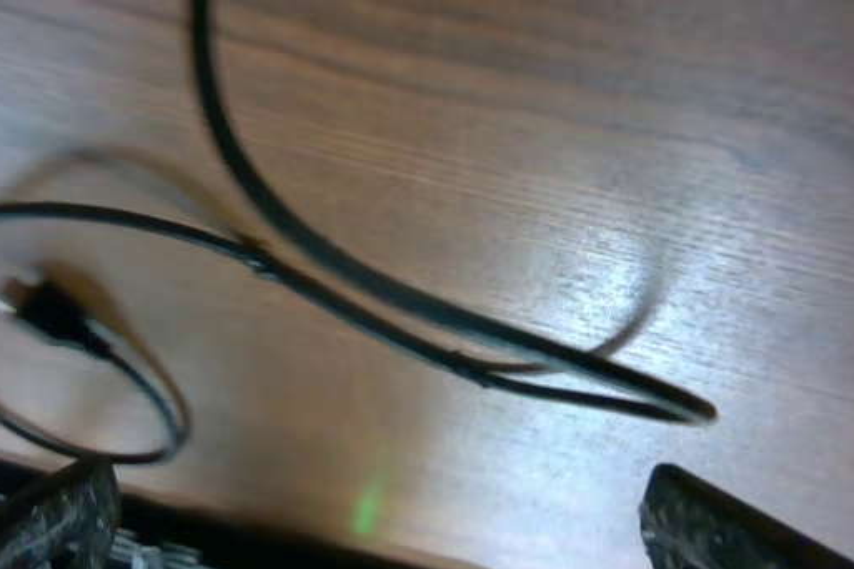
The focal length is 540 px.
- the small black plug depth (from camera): 23.5 cm
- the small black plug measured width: 2.2 cm
